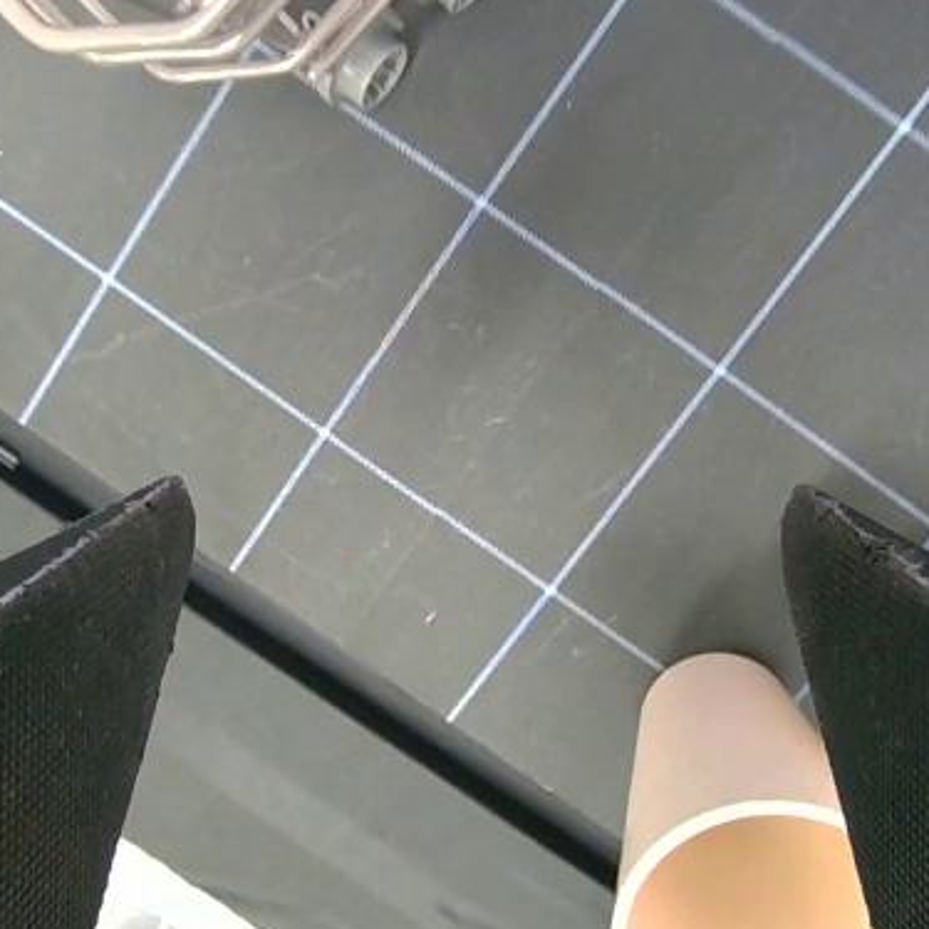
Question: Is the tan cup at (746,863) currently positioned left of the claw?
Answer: no

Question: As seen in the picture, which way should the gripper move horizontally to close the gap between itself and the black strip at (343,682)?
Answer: left

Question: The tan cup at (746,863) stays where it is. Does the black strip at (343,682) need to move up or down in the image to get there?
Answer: down

